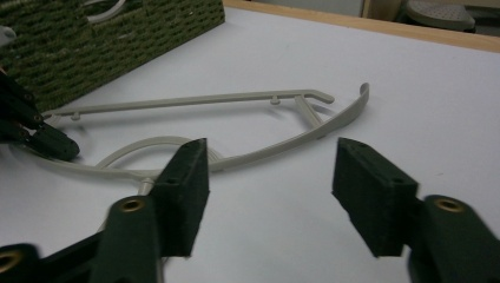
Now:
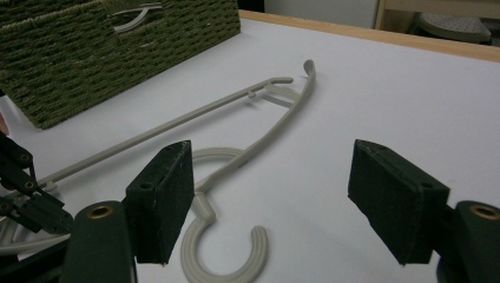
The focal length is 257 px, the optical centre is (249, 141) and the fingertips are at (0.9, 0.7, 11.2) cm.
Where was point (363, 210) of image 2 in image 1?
[344, 205]
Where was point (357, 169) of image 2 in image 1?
[340, 166]
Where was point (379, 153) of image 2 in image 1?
[358, 151]
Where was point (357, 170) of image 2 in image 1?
[340, 167]
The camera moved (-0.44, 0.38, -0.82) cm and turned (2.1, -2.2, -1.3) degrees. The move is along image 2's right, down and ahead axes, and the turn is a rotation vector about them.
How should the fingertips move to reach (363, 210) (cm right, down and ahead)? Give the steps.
Same point in image 1: (344, 205)
Lens distortion: small
Without the rotation = (344, 205) rotated by (-2.1, 2.2, 1.3) degrees = (355, 218)
Parallax in x = 355 - 363 = -8 px, too small to triangulate
Depth ≈ 9.3 cm
Right of the camera = (x - centre x) * depth / focal length = (363 - 249) * 9.3 / 257 = 4.1 cm
Down from the camera = (y - centre y) * depth / focal length = (210 - 141) * 9.3 / 257 = 2.5 cm
From the fingertips = (right, down, depth) - fingertips = (4.1, 2.5, 9.3) - (0.9, 0.7, 11.2) = (3.2, 1.8, -1.9) cm
Would the fingertips close on that exact spot? maybe
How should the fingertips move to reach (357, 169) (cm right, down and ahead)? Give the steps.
Same point in image 1: (340, 166)
Lens distortion: small
Without the rotation = (340, 166) rotated by (-2.1, 2.2, 1.3) degrees = (351, 178)
Parallax in y = 178 - 169 = 9 px, too small to triangulate
Depth ≈ 9.6 cm
Right of the camera = (x - centre x) * depth / focal length = (357 - 249) * 9.6 / 257 = 4.0 cm
Down from the camera = (y - centre y) * depth / focal length = (169 - 141) * 9.6 / 257 = 1.0 cm
From the fingertips = (right, down, depth) - fingertips = (4.0, 1.0, 9.6) - (0.9, 0.7, 11.2) = (3.1, 0.3, -1.6) cm
Would the fingertips close on that exact spot? maybe
